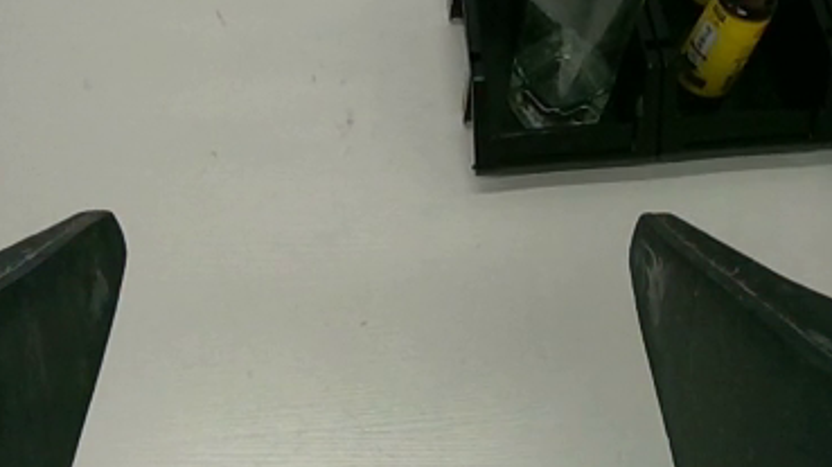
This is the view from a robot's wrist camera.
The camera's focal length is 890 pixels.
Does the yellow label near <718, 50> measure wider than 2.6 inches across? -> no
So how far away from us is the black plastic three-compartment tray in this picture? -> 22.7 inches
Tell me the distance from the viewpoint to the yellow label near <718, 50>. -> 22.6 inches
